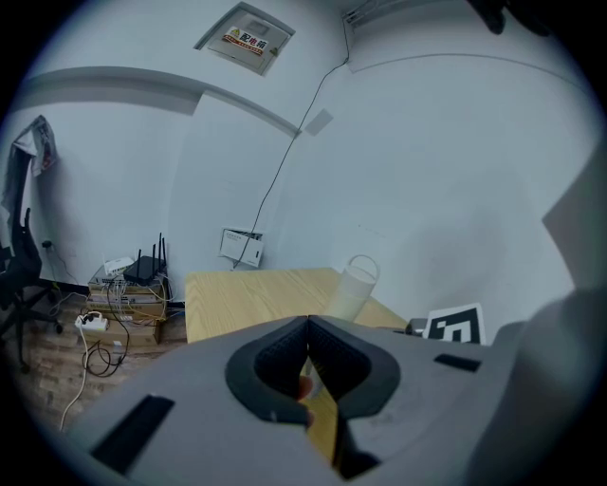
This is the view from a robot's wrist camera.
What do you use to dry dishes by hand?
A dish towel.
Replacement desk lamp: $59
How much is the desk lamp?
The desk lamp costs $59.
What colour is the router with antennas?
The router is black.
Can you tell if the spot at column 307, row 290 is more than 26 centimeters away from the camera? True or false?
True
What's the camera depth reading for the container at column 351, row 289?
The depth is 21.2 centimeters.
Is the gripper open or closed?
The gripper looks closed or nearly closed, with its jaw tips together.
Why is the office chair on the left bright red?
It isn't red; it's black.
